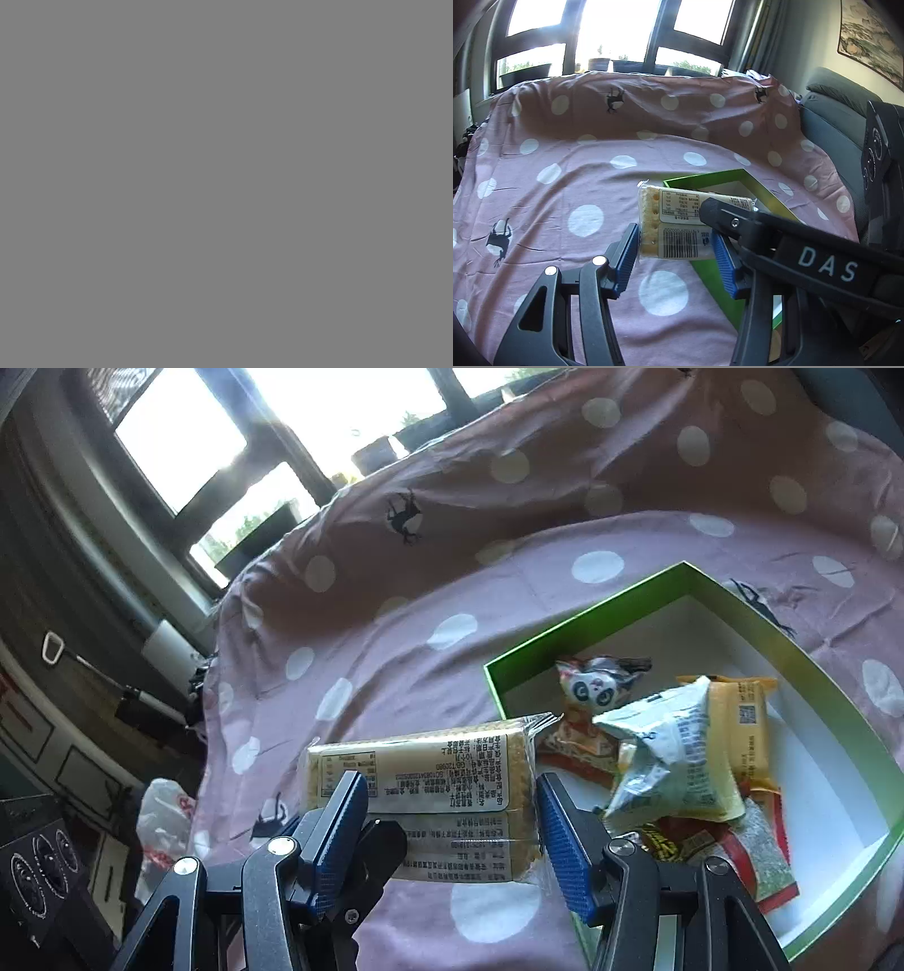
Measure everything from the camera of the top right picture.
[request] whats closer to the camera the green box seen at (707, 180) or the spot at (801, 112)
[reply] The green box seen at (707, 180).
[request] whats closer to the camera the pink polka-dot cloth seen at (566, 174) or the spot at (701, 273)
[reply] The spot at (701, 273).
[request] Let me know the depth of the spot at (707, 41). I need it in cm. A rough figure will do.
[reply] About 102 cm.
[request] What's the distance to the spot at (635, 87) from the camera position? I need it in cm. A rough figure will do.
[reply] About 54 cm.
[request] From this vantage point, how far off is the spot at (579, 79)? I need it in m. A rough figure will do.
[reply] About 0.45 m.
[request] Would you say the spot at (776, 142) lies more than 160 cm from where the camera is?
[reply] No.
